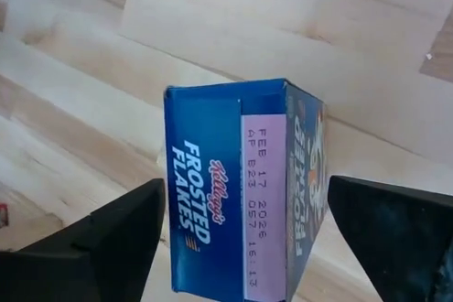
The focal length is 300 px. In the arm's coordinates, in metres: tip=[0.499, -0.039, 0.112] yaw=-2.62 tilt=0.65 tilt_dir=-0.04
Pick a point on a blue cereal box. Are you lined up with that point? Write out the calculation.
Blue cereal box: at (246, 132)
Going straight down, the gripper lands at: (245, 191)
Error right in the picture ≈ 0.011 m
Error up in the picture ≈ 0.021 m
Picture right, in the arm's axes = (cos(yaw), sin(yaw)) = (cos(-2.62), sin(-2.62)) = (-0.867, -0.498)
Picture up, in the arm's axes = (-sin(yaw), cos(yaw)) = (0.498, -0.867)
Move = error right × picture right + error up × picture up = 0.011 × (-0.867, -0.498) + 0.021 × (0.498, -0.867) = (0.001, -0.024) m
Target = tip + move = (0.499, -0.039) + (0.001, -0.024) = (0.500, -0.063) m
Length of the move = √(0.001² + (-0.024)²) = 0.024 m
Lined up (within 0.02 m)? 0.024 ≥ 0.02, so no
